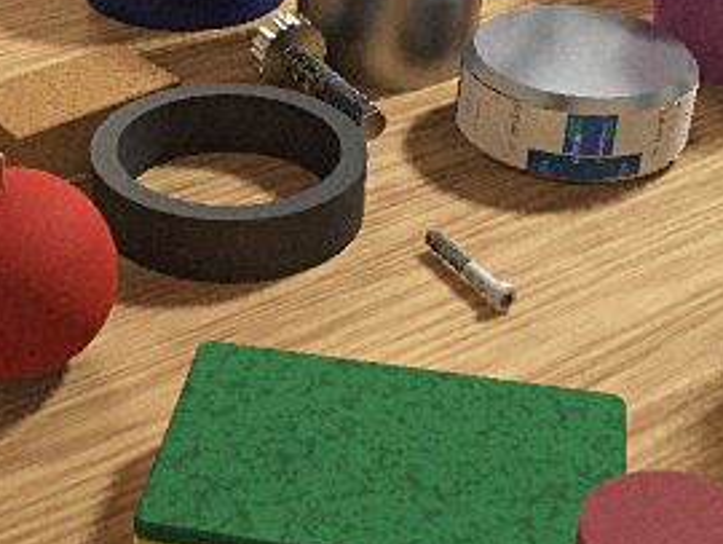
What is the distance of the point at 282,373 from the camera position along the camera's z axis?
0.39 metres

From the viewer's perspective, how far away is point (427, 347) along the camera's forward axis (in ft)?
1.49

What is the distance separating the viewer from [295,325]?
0.46 meters

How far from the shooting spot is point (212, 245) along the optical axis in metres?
0.47

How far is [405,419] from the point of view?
38.1 cm

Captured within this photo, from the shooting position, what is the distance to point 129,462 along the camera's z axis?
0.40m

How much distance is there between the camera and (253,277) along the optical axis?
0.48 m

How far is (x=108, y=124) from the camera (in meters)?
0.51

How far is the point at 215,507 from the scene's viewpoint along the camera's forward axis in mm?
350
